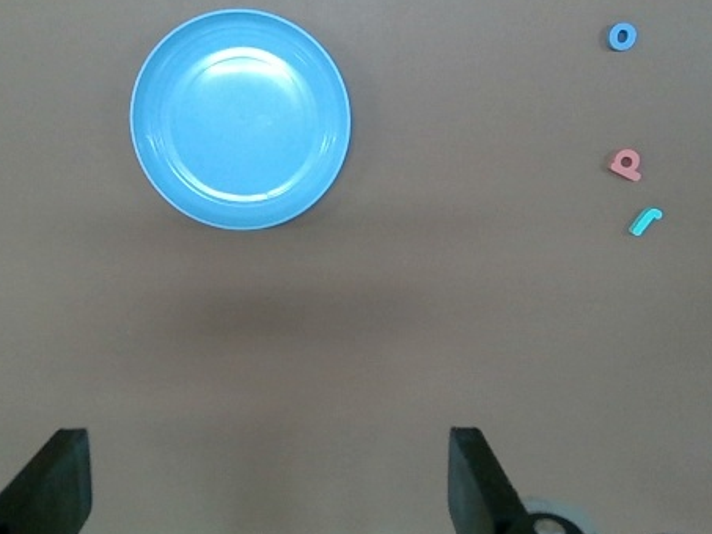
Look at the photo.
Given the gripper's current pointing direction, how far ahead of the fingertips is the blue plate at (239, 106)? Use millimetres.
408 millimetres
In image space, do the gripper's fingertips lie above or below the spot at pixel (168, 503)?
Above
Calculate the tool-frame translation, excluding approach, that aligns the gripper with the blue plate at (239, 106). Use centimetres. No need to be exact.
Left: 5 centimetres, up: 12 centimetres
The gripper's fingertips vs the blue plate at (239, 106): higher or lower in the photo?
Lower
